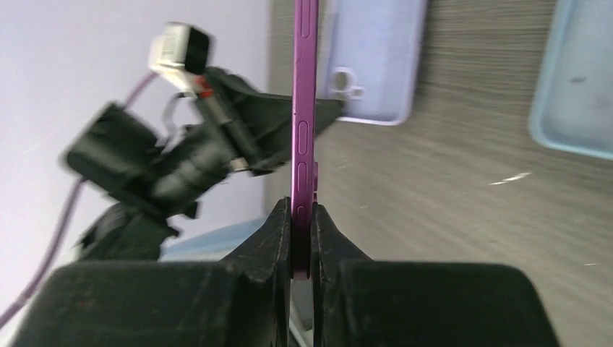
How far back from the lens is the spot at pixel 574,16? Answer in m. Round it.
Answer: about 0.16 m
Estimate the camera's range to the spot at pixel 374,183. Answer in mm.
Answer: about 317 mm
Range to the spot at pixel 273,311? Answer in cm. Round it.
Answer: about 5 cm
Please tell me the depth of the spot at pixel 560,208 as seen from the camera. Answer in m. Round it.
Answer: about 0.18 m
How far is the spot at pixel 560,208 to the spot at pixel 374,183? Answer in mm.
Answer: about 160 mm
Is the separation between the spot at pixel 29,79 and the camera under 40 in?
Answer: yes
